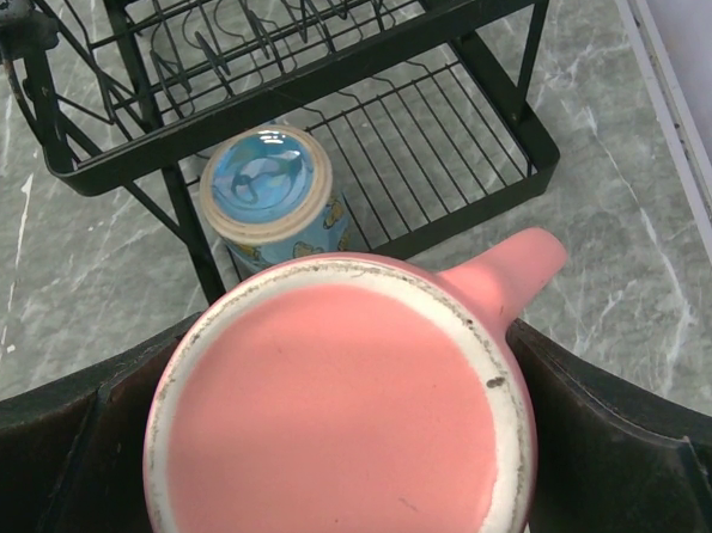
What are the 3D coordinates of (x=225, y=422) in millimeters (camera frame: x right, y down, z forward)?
(-20, 24, 82)

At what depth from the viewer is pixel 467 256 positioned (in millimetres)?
432

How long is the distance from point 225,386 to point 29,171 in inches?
21.51

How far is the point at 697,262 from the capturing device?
40.4 centimetres

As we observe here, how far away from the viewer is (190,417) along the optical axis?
0.270 feet

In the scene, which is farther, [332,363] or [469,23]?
[469,23]

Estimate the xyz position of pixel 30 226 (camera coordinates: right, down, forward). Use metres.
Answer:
(-0.307, -0.038, 0.499)

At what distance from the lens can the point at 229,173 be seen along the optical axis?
319 millimetres

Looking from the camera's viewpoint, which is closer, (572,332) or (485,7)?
(485,7)

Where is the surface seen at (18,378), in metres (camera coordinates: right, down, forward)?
(-0.283, 0.094, 0.446)

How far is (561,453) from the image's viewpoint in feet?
0.308

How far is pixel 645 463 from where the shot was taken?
0.209ft

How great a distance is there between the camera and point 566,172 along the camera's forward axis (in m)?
0.446

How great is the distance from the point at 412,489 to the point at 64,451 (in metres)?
0.052

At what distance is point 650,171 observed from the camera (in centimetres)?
43.7

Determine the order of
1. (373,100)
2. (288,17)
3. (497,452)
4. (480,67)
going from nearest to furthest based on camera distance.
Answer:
(497,452)
(480,67)
(373,100)
(288,17)

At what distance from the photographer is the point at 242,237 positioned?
30.8 cm

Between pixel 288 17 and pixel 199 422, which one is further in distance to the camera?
pixel 288 17

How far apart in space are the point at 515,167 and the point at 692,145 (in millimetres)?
160

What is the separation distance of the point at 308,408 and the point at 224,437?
14 millimetres

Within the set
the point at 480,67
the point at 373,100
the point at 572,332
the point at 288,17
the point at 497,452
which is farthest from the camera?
the point at 288,17

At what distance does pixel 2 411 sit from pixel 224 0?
1.879 ft

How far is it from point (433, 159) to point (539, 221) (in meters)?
0.108
